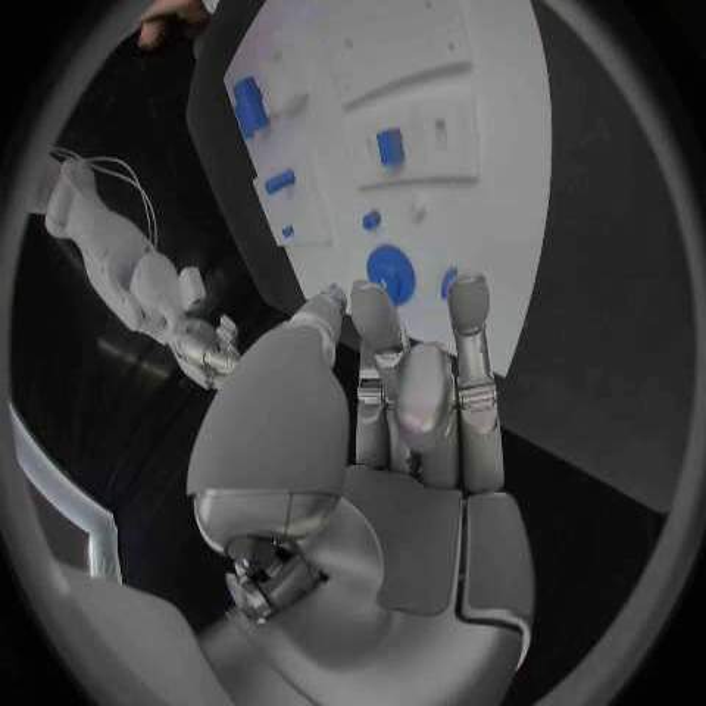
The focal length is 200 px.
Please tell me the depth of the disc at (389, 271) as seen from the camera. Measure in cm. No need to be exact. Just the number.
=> 20
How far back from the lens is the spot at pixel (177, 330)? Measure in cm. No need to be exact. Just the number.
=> 25
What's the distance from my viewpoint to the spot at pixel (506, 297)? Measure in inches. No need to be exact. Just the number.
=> 6
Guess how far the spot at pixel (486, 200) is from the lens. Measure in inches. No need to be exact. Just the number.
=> 5
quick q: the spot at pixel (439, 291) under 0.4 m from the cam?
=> yes
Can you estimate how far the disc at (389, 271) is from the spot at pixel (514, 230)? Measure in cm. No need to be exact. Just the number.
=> 13
